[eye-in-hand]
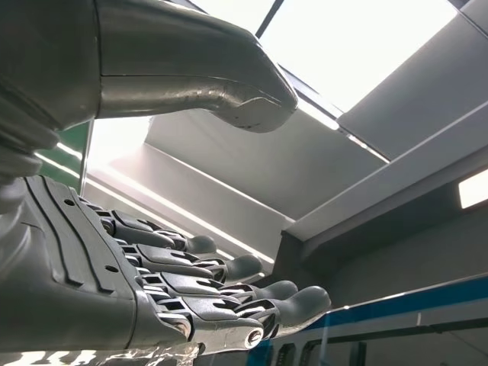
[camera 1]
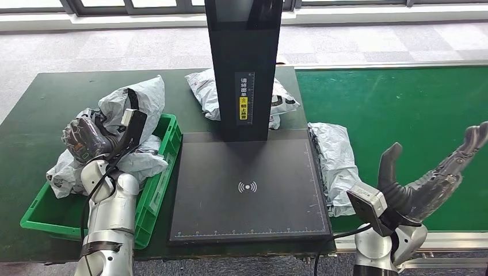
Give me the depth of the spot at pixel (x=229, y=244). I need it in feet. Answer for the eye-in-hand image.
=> Approx. 14.4 feet.
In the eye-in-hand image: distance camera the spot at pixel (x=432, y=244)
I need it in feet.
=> Approx. 10.8 feet.
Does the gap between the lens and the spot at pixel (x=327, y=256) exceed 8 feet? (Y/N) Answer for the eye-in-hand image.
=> Y.
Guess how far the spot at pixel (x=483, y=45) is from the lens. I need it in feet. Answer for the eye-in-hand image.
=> Approx. 7.7 feet.
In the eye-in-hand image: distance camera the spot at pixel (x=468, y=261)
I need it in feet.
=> Approx. 9.4 feet.
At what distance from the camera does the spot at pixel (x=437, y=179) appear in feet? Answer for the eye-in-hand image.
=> Approx. 9.9 feet.
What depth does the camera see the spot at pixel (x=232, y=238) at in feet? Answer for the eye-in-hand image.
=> Approx. 14.6 feet.
